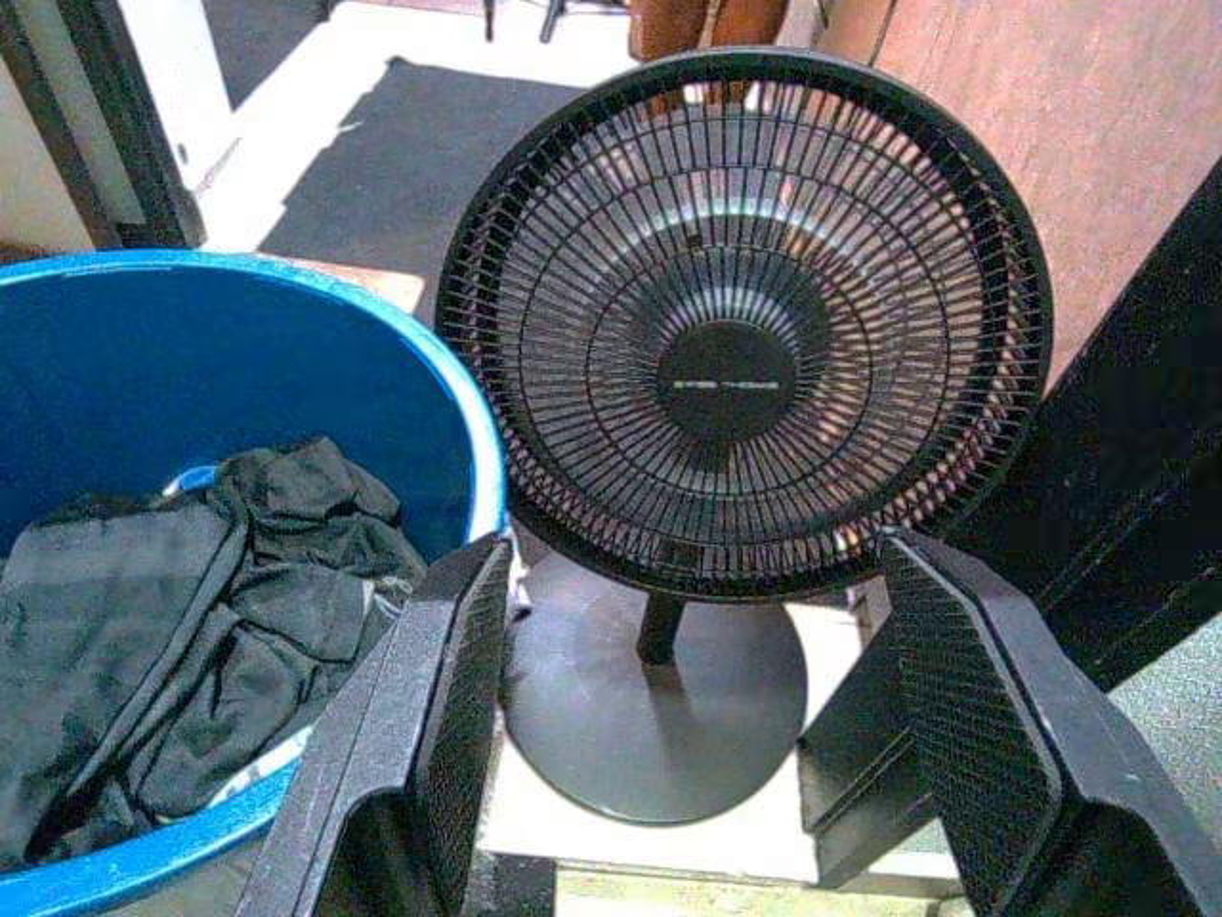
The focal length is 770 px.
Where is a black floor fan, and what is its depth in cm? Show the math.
Position in the image: (745, 304)
Endpoints: (459, 227), (872, 542)
Size in the image = sqrt((872 - 459)^2 + (542 - 227)^2) = 519 px
Actual size: about 31.4 cm
Depth = focal length * actual size / size in the image = 770 * 31.4 / 519 = 46.6 cm
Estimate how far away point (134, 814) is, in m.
0.328
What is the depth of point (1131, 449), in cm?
35.8
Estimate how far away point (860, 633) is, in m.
0.879
